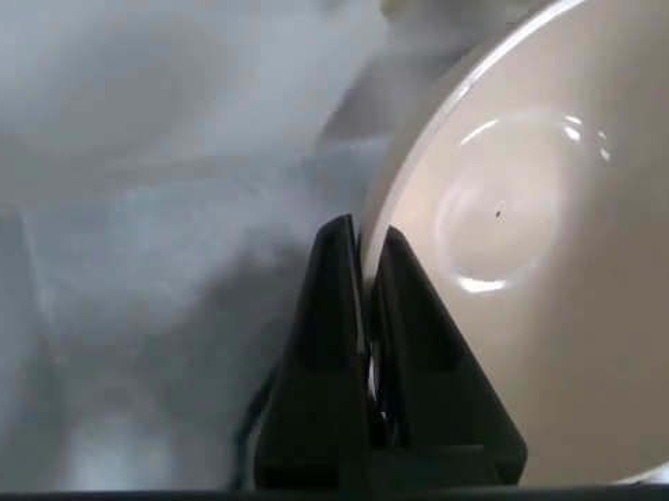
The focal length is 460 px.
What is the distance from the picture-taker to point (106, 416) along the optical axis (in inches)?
27.89

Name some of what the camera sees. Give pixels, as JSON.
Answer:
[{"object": "bowl", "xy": [579, 237]}]

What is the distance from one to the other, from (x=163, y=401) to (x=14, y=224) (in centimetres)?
35.3

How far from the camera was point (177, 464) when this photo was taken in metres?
0.729

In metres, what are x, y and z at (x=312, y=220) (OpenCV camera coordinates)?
(-0.039, -0.053, 0.816)

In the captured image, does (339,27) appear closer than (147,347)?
Yes

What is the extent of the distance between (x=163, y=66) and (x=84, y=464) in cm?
67.5

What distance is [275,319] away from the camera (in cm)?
78.8

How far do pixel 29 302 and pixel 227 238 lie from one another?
0.308m

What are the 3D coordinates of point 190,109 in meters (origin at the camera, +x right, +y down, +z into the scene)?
(-0.118, -0.115, 0.370)

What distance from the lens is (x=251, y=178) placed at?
79.3cm

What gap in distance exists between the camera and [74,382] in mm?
700

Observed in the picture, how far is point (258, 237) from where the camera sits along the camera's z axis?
2.587 ft

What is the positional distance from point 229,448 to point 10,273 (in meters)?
0.427

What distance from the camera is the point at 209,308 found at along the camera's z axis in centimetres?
76.1

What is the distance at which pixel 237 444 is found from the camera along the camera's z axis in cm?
75.5
